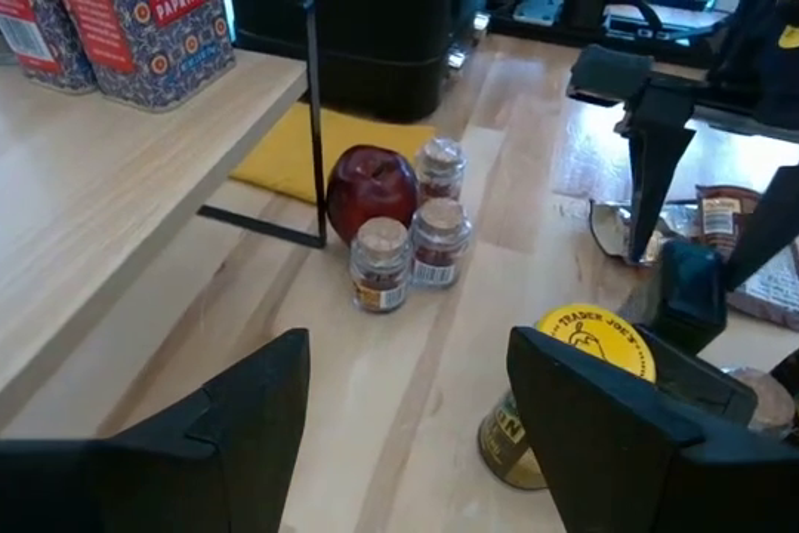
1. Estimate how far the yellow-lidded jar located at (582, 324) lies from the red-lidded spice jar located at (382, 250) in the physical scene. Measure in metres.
About 0.128 m
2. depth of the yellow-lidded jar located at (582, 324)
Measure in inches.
About 7.7 in
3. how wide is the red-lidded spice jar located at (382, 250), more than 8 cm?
Nope
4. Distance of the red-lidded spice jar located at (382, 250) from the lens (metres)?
About 0.292 m
